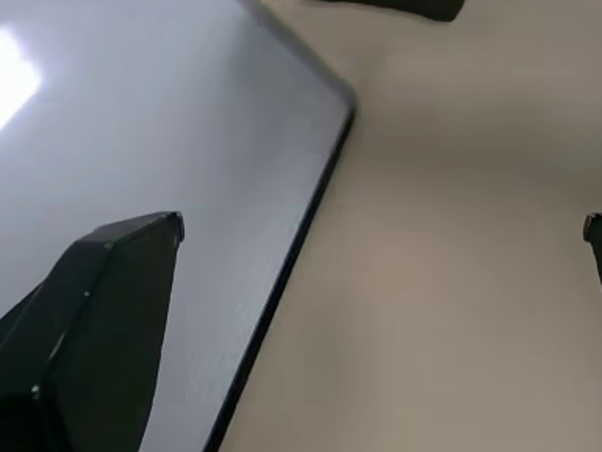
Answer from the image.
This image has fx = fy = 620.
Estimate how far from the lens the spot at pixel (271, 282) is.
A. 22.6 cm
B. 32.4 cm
A.

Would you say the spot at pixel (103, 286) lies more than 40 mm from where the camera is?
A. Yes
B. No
A.

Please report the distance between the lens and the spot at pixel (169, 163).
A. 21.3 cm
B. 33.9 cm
A.

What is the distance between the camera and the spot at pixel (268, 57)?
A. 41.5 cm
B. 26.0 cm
B.

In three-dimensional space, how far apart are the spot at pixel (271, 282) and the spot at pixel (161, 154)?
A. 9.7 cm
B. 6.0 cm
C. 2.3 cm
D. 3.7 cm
B.

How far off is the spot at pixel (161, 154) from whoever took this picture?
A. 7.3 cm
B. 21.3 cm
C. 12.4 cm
B.

